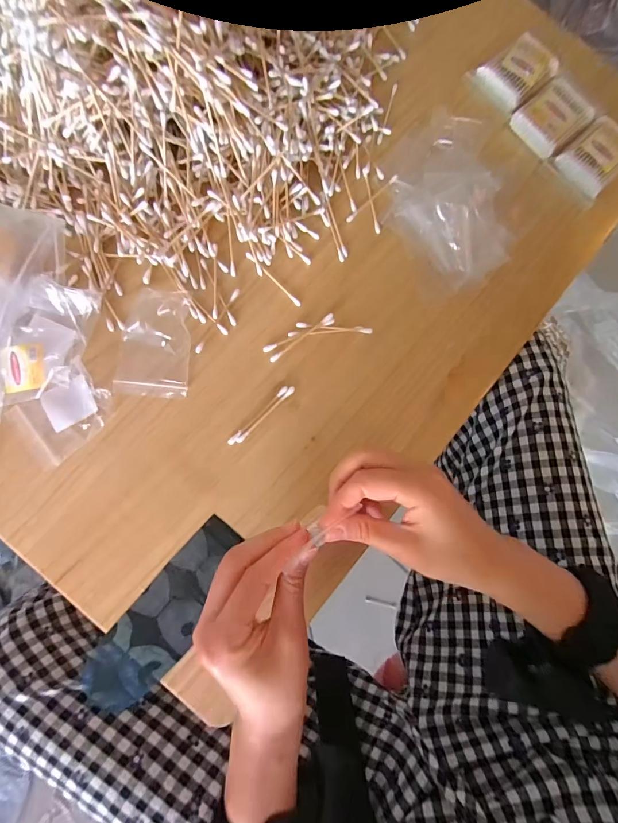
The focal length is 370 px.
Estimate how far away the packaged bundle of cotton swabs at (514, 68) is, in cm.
38.9
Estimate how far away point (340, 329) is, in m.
0.343
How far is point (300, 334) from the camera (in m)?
0.339
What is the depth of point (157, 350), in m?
0.323
